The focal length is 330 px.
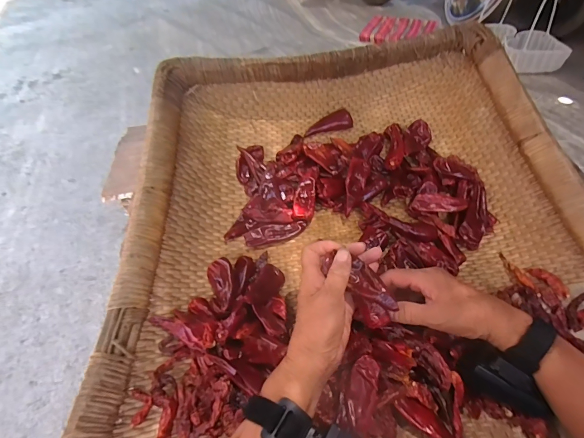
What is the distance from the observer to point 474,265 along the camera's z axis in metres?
0.451

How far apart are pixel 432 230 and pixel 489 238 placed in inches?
3.64

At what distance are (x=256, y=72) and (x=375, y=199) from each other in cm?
28.7

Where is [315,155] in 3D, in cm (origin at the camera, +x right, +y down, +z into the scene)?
(4.0, -10.6, 55.8)

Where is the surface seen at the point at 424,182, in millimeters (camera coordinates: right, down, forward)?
(209, -58, 512)

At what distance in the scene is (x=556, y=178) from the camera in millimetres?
414

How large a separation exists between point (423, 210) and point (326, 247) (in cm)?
19.4

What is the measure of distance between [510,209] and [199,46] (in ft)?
7.663

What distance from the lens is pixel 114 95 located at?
6.187 feet

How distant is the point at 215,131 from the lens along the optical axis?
601mm

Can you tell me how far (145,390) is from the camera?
0.380m

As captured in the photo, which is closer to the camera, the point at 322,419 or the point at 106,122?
the point at 322,419

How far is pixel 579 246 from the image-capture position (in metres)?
0.391

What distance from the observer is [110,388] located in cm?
35.8

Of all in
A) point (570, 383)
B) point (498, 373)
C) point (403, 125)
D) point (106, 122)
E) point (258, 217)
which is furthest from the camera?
point (106, 122)

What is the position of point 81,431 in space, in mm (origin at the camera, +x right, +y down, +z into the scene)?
(-195, 199, 331)

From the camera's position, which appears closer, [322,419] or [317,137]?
[322,419]

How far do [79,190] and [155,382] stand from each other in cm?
121.0

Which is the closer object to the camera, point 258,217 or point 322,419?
point 322,419

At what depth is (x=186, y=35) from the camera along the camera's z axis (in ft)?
7.944

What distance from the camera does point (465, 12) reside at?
2057mm

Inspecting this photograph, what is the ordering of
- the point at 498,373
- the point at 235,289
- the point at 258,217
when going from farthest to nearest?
the point at 258,217
the point at 235,289
the point at 498,373

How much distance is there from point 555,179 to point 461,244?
0.145 m
